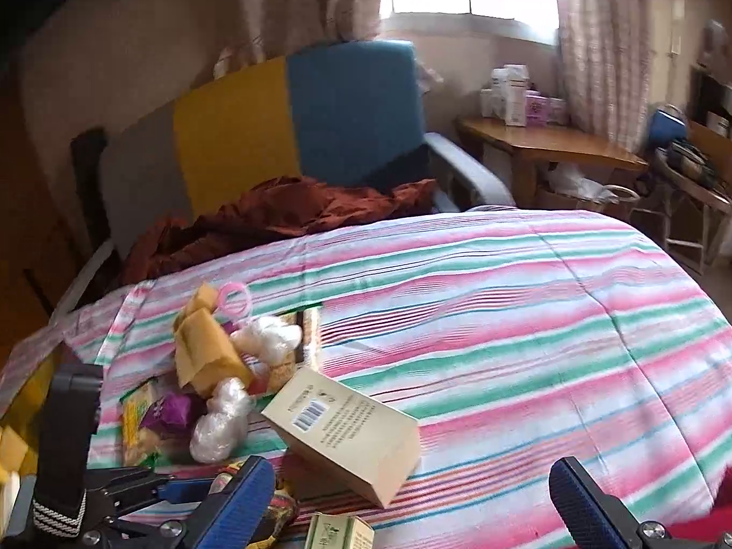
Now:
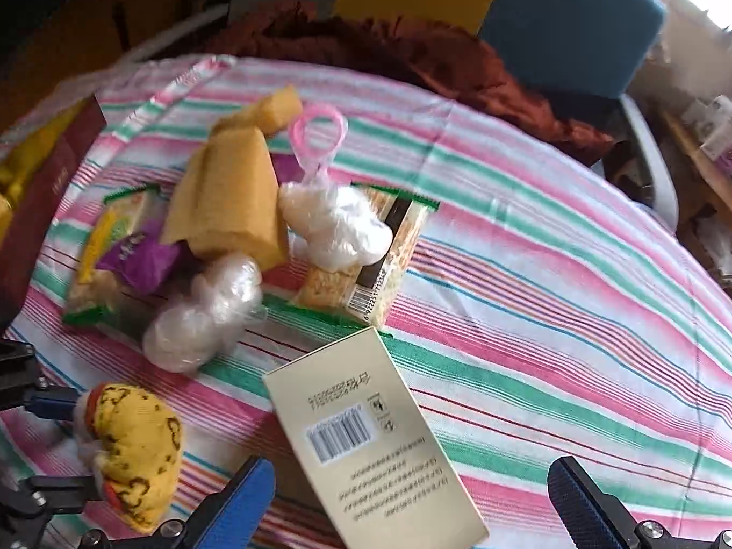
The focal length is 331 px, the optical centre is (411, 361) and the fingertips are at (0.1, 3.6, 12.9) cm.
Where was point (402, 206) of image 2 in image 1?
[301, 313]
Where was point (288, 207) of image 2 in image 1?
[240, 342]
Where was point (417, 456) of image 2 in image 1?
[353, 404]
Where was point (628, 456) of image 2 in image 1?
[540, 355]
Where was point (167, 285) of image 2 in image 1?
[190, 421]
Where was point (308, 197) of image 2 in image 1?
[247, 332]
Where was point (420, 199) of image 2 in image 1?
[310, 306]
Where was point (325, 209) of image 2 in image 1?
[258, 331]
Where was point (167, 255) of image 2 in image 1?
[184, 404]
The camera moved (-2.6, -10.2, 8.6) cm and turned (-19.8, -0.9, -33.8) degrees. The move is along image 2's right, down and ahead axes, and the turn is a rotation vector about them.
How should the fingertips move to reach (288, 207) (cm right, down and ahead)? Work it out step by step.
Same point in image 1: (240, 342)
Lens distortion: significant, but it mostly cancels in the depth
With the camera's turn undone = (240, 342) rotated by (19.8, 0.9, 33.8) degrees = (303, 120)
Disparity in y = 120 − 207 = -87 px
Pixels from centre = 120 − 361 = -241 px
Depth = (focal length × move down − pixels from centre × move ahead) ÷ disparity = (331 × (-10.2) − (-241) × 8.6) ÷ (-87) = (-3376.2 − (-2072.6)) ÷ (-87) = -1303.6 ÷ (-87) = 15.0 cm
Right of the camera ≈ -6.4 cm
Down from the camera ≈ -7.9 cm
From the fingertips = (right, down, depth) − fingertips = (-6.4, -7.9, 15.0) − (0.1, 3.6, 12.9) = (-6.5, -11.5, 2.1) cm
Would the fingertips close on that exact spot? no
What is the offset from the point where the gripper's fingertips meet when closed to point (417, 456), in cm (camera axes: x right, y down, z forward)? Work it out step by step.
Same point in image 1: (353, 404)
Lens distortion: small
With the camera's turn undone = (353, 404) rotated by (19.8, 0.9, 33.8) degrees = (376, 255)
Disparity in y = 255 − 456 = -201 px
Pixels from centre = 255 − 361 = -106 px
Depth = (focal length × move down − pixels from centre × move ahead) ÷ disparity = (331 × (-10.2) − (-106) × 8.6) ÷ (-201) = (-3376.2 − (-911.6)) ÷ (-201) = -2464.6 ÷ (-201) = 12.3 cm
Right of the camera = (x − centre x) × depth ÷ focal length = (417 − 411) × 12.3 ÷ 331 = 0.2 cm
Down from the camera = (y − centre y) × depth ÷ focal length = (456 − 361) × 12.3 ÷ 331 = 3.5 cm
From the fingertips = (right, down, depth) − fingertips = (0.2, 3.5, 12.3) − (0.1, 3.6, 12.9) = (0.1, -0.1, -0.6) cm
Would the fingertips close on that exact spot? yes
